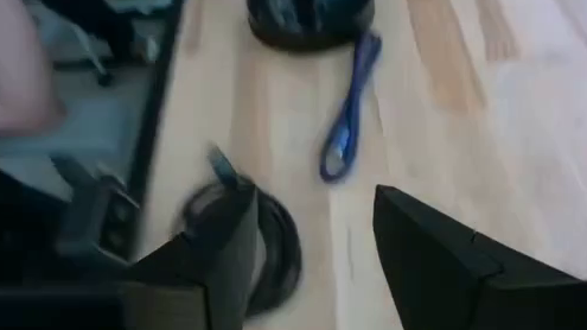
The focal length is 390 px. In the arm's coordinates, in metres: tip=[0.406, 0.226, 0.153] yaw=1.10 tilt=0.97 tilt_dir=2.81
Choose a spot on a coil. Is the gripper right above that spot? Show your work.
Coil: pixel (284, 246)
Spot straight below the gripper: (350, 309)
Offset right in the picture ~ -0.041 m
Offset up in the picture ~ 0.039 m
Picture right, in the arm's axes = (cos(yaw), sin(yaw)) = (cos(1.10), sin(1.10)) = (0.454, 0.891)
Picture up, in the arm's axes = (-sin(yaw), cos(yaw)) = (-0.891, 0.454)
Move = offset right * picture right + offset up * picture up = -0.041 * (0.454, 0.891) + 0.039 * (-0.891, 0.454) = (-0.053, -0.019) m
Goal = tip + move = (0.406, 0.226) + (-0.053, -0.019) = (0.353, 0.207) m
Distance to move = sqrt((-0.053)**2 + (-0.019)**2) = 0.056 m
Lined up (within 0.02 m)? 0.056 >= 0.02, so no
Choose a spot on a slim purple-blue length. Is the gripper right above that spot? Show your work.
Slim purple-blue length: pixel (348, 122)
Spot straight below the gripper: (350, 309)
Offset right in the picture ~ 0.010 m
Offset up in the picture ~ 0.134 m
Picture right, in the arm's axes = (cos(yaw), sin(yaw)) = (cos(1.10), sin(1.10)) = (0.454, 0.891)
Picture up, in the arm's axes = (-sin(yaw), cos(yaw)) = (-0.891, 0.454)
Move = offset right * picture right + offset up * picture up = 0.010 * (0.454, 0.891) + 0.134 * (-0.891, 0.454) = (-0.115, 0.070) m
Goal = tip + move = (0.406, 0.226) + (-0.115, 0.070) = (0.291, 0.296) m
Distance to move = sqrt((-0.115)**2 + 0.070**2) = 0.135 m
Lined up (within 0.02 m)? 0.135 >= 0.02, so no
